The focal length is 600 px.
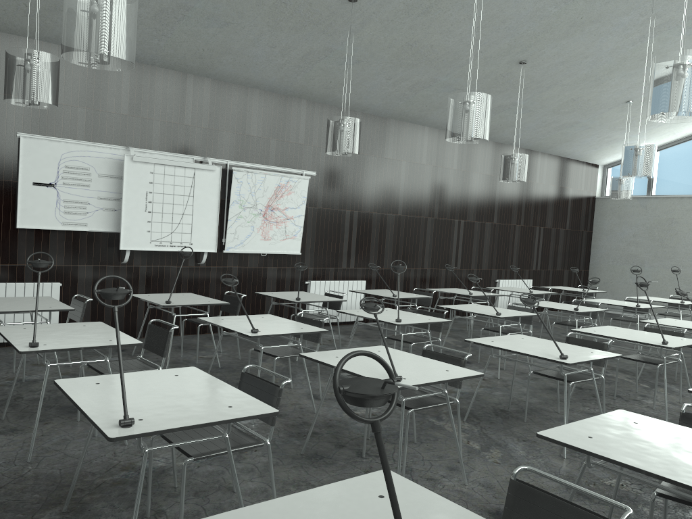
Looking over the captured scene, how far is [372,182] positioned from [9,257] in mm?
5105

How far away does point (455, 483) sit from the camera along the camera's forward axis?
3.52 metres

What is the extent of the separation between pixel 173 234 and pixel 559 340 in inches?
226

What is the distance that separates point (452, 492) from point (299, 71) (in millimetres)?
5795

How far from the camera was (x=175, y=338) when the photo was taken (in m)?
7.35

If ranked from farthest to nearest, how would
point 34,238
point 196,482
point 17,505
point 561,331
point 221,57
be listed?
1. point 561,331
2. point 221,57
3. point 34,238
4. point 196,482
5. point 17,505

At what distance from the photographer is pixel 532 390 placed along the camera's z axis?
5.78 metres

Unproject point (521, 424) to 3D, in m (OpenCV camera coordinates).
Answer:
(1.38, 1.30, 4.72)

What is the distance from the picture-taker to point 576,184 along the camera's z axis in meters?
12.9

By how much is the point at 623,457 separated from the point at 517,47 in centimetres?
664

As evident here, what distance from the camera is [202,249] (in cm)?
739

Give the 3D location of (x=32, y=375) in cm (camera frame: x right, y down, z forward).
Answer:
(-278, 103, 531)

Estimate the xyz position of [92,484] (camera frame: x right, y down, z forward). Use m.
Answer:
(-1.36, 1.21, 3.23)

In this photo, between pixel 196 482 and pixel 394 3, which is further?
pixel 394 3

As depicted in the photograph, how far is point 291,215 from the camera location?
8.29 meters

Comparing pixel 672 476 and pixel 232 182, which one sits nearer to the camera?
pixel 672 476

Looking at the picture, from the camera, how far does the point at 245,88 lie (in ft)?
25.8

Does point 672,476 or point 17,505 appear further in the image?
point 17,505

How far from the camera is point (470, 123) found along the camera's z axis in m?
4.84

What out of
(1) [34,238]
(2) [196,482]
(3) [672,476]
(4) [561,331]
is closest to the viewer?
(3) [672,476]

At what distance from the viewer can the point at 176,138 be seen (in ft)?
24.0

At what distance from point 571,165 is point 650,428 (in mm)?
11015

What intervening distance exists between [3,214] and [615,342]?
832cm
